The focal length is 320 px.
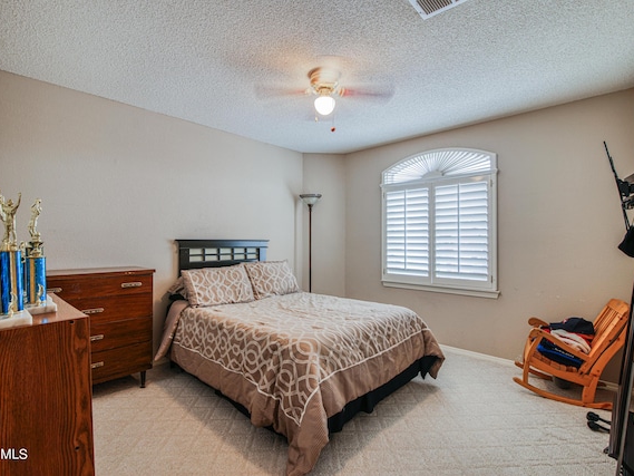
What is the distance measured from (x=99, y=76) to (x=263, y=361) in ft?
8.47

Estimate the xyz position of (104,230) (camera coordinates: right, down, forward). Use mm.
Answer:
(-1986, -73, 2953)

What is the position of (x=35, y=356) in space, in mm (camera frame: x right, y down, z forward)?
(-840, 351, 937)

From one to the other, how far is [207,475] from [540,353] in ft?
9.01

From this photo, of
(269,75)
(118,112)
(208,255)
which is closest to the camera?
(269,75)

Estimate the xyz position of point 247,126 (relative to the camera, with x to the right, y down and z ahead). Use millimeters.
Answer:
(-808, -1295, 3742)

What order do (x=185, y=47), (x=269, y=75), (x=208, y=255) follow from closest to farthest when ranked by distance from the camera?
(x=185, y=47), (x=269, y=75), (x=208, y=255)

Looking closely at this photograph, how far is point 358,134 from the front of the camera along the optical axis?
13.1 feet

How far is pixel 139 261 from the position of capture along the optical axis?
3187 millimetres

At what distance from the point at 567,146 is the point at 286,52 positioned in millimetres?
2748

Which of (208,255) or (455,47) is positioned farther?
(208,255)

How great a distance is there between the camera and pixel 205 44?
6.99ft

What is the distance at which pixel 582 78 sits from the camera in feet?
8.77

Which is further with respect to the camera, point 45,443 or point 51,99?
point 51,99

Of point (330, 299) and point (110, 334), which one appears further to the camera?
point (330, 299)

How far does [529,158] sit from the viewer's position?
11.0 feet

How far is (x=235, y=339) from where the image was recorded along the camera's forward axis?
240 centimetres

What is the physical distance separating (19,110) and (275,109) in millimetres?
2121

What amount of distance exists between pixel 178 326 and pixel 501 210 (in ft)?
11.4

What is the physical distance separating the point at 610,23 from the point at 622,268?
199 cm

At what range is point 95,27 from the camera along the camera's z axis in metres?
1.96

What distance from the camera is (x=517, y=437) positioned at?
220cm

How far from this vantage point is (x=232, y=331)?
2.45 m
